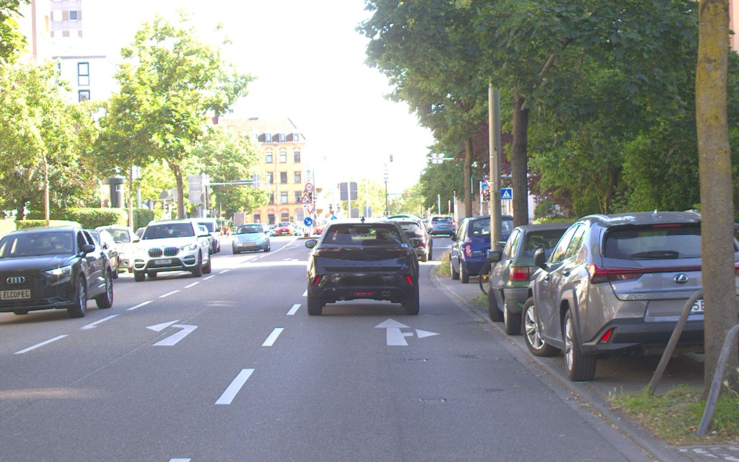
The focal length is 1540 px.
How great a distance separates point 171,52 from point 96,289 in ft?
143

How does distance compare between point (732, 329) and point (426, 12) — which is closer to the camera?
point (732, 329)

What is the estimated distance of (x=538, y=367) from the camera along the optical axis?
16.0 m

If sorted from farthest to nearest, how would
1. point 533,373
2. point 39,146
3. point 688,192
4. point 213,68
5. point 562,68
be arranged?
1. point 213,68
2. point 39,146
3. point 688,192
4. point 562,68
5. point 533,373

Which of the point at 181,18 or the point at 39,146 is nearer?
the point at 39,146

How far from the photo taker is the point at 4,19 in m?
23.2

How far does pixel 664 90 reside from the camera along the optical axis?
69.7ft

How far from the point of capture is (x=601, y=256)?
13616 mm

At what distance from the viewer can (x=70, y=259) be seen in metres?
26.1

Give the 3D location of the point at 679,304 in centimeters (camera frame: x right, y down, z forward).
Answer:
(266, 62, 1321)

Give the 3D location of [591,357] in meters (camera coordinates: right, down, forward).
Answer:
(1.98, 1.13, 13.78)

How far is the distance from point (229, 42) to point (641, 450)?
58436mm

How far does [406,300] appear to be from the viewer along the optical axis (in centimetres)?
2376

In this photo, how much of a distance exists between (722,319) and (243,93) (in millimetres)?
57254

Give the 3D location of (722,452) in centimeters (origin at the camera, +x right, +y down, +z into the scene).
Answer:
(226, 141, 987)

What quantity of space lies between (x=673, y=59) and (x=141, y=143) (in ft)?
119

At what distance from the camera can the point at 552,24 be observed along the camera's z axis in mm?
20806

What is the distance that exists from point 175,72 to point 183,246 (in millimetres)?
26019

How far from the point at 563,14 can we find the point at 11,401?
10870 mm

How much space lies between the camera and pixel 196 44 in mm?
68269

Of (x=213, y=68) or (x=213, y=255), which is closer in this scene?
(x=213, y=255)

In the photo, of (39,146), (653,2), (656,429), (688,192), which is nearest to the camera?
(656,429)

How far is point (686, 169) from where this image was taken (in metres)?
24.9
